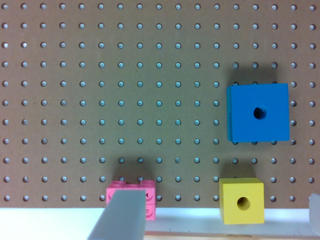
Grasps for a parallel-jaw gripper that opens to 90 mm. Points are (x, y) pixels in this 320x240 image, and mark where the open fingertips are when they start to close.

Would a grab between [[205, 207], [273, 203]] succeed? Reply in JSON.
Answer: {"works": true}

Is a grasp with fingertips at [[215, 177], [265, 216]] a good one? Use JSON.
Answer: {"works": true}

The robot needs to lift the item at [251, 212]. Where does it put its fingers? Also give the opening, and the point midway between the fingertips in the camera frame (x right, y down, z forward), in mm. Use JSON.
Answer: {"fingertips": [[211, 199], [267, 198]], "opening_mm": 73, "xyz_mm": [103, 104, 405]}

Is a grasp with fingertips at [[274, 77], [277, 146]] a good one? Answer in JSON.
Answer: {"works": true}

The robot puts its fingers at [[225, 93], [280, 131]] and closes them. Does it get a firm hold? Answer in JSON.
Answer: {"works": false, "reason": "too_narrow"}

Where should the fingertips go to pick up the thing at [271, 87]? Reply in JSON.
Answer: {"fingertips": [[252, 146], [253, 79]]}

